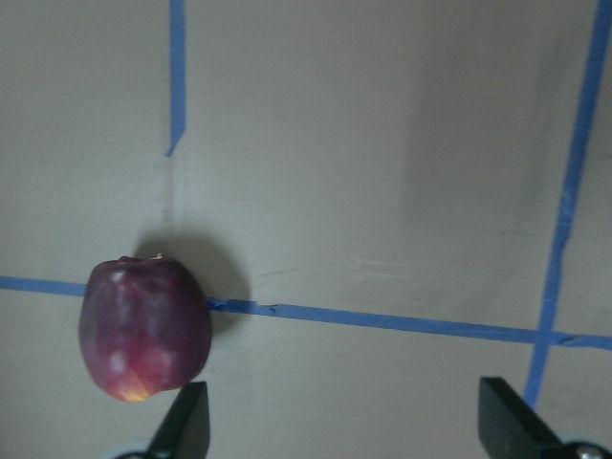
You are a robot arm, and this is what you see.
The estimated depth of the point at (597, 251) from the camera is 27.2 centimetres.
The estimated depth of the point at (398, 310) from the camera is 29.5 centimetres.
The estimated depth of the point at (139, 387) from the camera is 25.7 centimetres.
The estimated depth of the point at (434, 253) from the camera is 28.3 centimetres.
